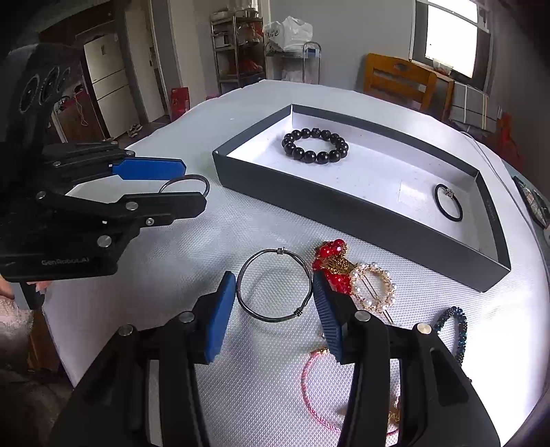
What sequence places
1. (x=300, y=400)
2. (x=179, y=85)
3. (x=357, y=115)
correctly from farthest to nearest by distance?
(x=179, y=85) → (x=357, y=115) → (x=300, y=400)

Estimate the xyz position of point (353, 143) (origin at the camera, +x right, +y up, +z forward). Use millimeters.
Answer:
(115, 117, 268)

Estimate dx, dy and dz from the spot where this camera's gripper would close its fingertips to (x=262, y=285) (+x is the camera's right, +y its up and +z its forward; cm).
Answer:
(-0.8, -0.5, 1.6)

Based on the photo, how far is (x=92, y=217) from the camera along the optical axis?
0.075m

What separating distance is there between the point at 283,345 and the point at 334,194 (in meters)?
0.108

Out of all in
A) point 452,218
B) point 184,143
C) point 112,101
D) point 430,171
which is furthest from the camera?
point 112,101

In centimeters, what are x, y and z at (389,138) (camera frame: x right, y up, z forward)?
(15.7, 11.7, 23.5)

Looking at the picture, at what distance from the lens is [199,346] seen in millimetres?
64

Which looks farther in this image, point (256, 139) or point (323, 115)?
point (323, 115)

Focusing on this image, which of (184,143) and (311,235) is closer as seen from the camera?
(311,235)

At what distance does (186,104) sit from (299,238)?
91.12 inches

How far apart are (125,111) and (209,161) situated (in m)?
3.409

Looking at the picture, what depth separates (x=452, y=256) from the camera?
11.7 centimetres

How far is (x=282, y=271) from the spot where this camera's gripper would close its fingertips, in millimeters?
23

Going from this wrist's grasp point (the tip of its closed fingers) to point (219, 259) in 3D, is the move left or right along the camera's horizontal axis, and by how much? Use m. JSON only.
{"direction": "left", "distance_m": 0.042}

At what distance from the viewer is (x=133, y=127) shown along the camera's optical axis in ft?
7.859

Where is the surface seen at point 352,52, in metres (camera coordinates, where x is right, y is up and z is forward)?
(0.474, 1.020, 0.865)

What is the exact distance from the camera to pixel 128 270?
154 mm

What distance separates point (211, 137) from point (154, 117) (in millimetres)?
3272

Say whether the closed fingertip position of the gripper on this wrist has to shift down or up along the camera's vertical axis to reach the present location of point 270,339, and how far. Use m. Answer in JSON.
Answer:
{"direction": "down", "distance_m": 0.035}

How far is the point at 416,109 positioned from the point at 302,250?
1.212 meters

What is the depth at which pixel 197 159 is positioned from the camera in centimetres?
26.2

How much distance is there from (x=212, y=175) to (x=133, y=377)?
220mm

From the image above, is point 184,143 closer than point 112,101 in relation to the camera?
Yes

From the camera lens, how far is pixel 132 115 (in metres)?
2.434

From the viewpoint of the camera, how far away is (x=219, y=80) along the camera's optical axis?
82.44 inches

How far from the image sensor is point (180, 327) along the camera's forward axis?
0.223 feet
